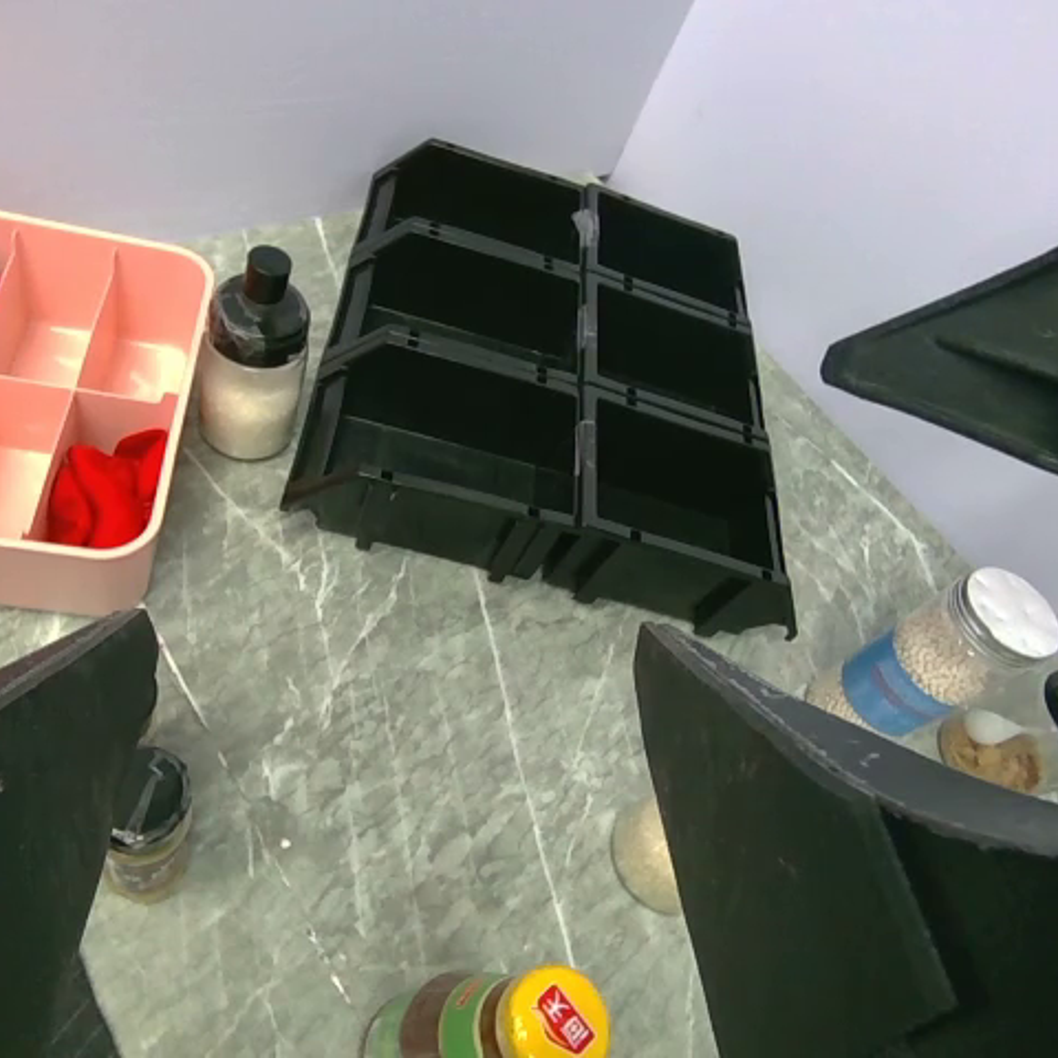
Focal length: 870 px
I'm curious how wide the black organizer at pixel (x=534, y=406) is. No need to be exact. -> Something like 31 centimetres.
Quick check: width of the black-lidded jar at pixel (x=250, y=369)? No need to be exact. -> I'd put it at 6 centimetres.
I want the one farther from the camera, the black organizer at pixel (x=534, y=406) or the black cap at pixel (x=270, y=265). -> The black organizer is more distant.
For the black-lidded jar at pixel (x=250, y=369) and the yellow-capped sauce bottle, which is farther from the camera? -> The black-lidded jar, by depth.
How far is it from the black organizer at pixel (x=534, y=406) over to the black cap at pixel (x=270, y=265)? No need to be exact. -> Looks like 20 centimetres.
